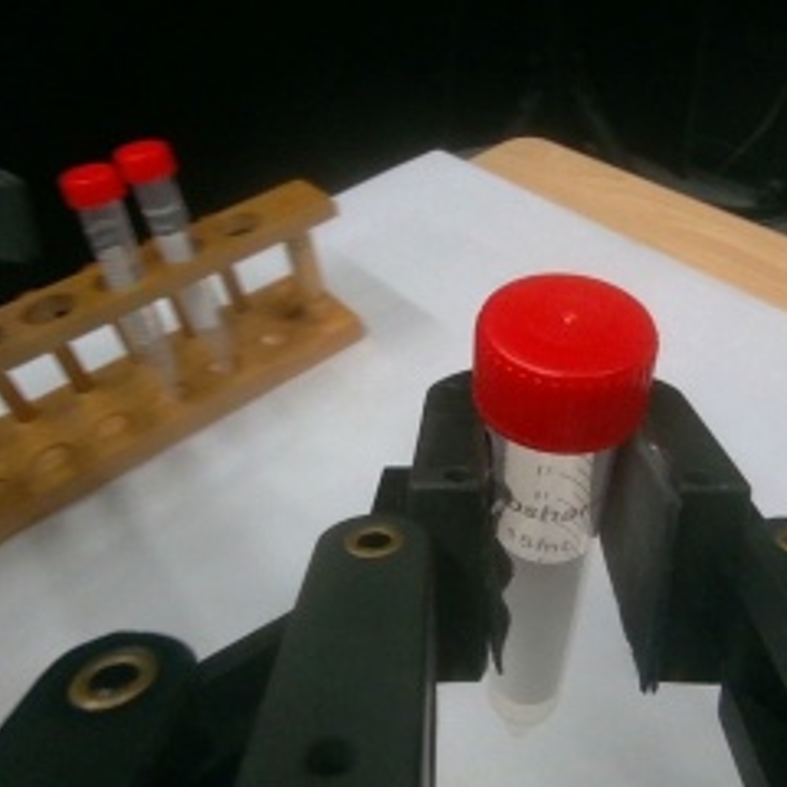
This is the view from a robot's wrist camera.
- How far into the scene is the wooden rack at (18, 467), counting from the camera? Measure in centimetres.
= 33.0
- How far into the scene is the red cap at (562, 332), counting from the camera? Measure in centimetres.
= 6.8
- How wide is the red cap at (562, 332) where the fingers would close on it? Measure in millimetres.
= 17
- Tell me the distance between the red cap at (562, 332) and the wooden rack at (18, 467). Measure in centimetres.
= 34.6
